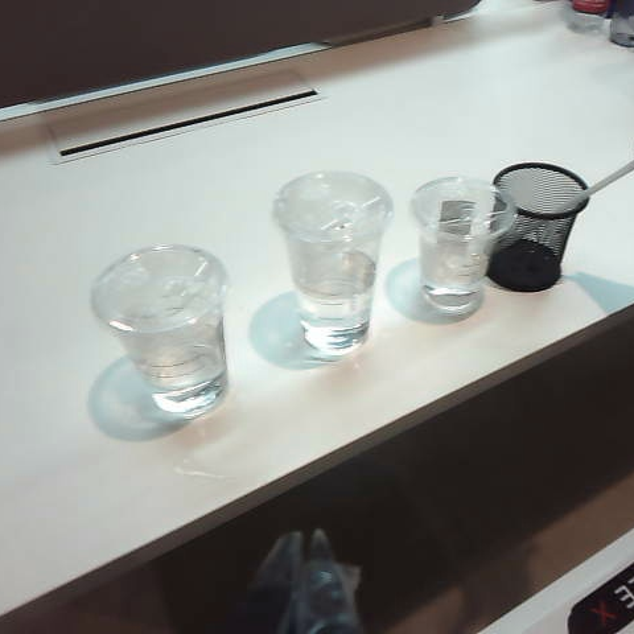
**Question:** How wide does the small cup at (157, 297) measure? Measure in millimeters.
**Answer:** 86 millimeters

